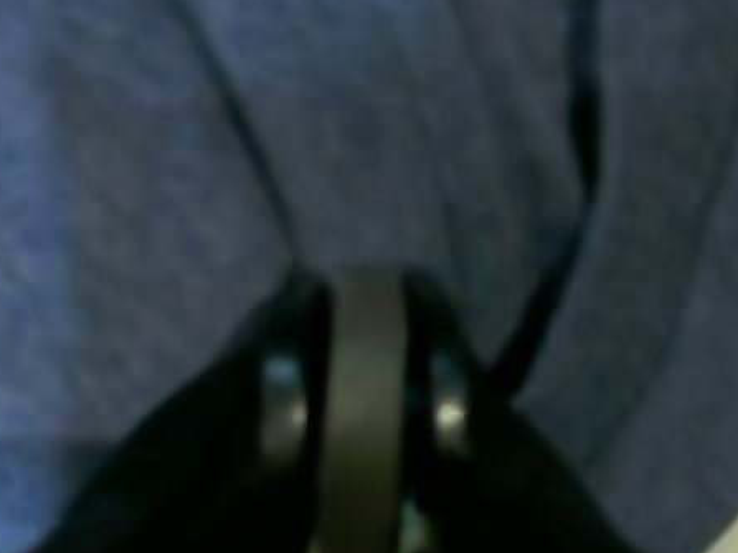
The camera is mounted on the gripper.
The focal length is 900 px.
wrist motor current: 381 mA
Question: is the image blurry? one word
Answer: Yes

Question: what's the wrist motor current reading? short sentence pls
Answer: The wrist motor current is 381 mA.

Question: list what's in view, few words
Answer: creased blue-grey fabric, dark gripper-like part with a grey-brown bar in the middle

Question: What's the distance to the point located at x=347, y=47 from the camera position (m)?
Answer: 0.137 m

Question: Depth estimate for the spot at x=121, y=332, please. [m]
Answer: 0.129 m

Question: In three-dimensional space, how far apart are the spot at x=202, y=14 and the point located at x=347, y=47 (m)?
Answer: 0.021 m

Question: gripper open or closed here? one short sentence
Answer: Can't tell for sure from this view, the jaws aren't clear enough.

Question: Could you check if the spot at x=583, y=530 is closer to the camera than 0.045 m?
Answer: no

